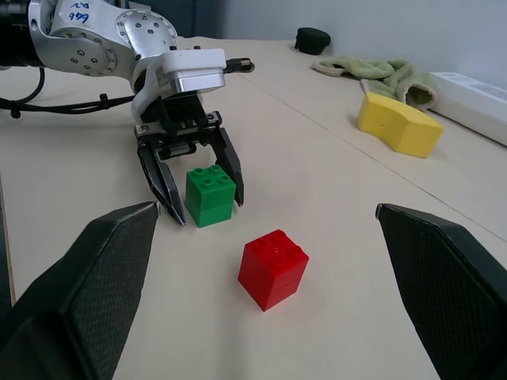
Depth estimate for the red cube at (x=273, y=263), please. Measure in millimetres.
Approx. 190 millimetres
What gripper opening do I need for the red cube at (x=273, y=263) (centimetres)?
Approx. 4.6 centimetres
